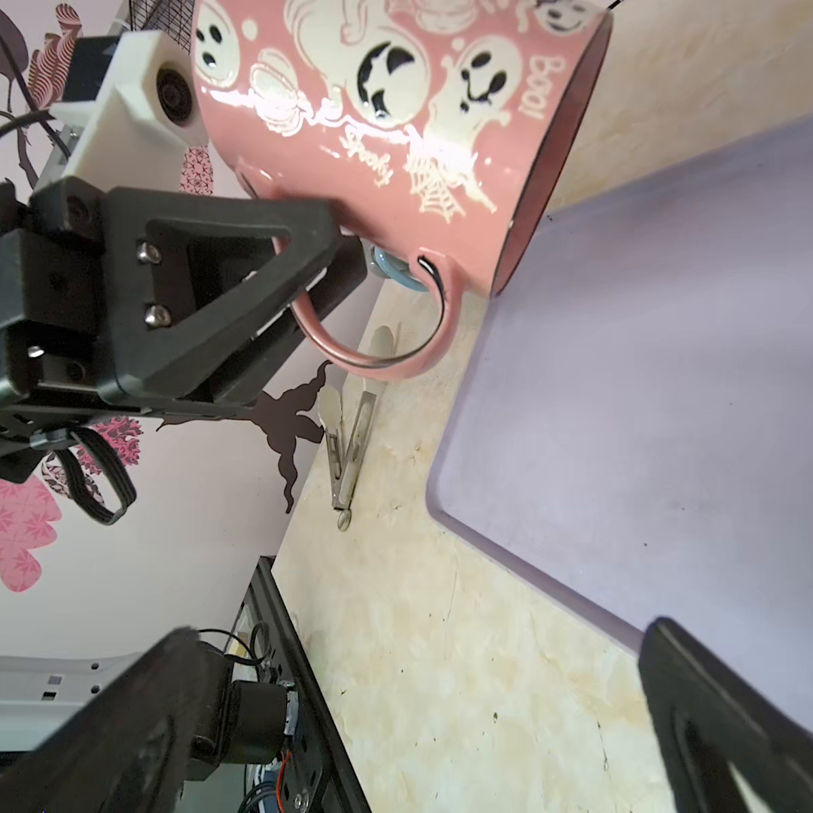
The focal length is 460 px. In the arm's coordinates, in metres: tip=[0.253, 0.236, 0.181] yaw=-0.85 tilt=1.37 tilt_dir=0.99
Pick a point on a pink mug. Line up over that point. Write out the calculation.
Pink mug: at (400, 108)
Where the gripper would land: (791, 749)
Error right in the picture ≈ 0.044 m, ignoring height (the point only appears left of the landing spot because of the viewpoint)
Error up in the picture ≈ 0.121 m
Picture right, in the arm's axes = (cos(yaw), sin(yaw)) = (cos(-0.85), sin(-0.85)) = (0.660, -0.751)
Picture up, in the arm's axes = (-sin(yaw), cos(yaw)) = (0.751, 0.660)
Move = error right × picture right + error up × picture up = 0.044 × (0.660, -0.751) + 0.121 × (0.751, 0.660) = (0.120, 0.047) m
Goal = tip + move = (0.253, 0.236) + (0.120, 0.047) = (0.373, 0.283) m
Length of the move = √(0.120² + 0.047²) = 0.129 m
Lined up to begin with (within 0.02 m)? 0.129 ≥ 0.02, so no
